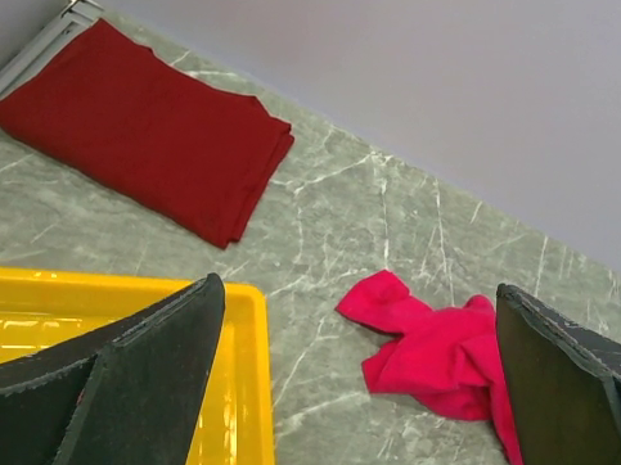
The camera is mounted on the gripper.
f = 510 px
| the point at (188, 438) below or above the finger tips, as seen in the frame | below |
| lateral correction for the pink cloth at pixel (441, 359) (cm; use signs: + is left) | -7.5 |
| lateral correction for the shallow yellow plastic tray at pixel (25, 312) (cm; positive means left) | 29.9 |
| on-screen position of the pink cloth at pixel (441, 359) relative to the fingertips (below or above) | below |
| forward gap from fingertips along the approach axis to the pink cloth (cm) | 17.4 |
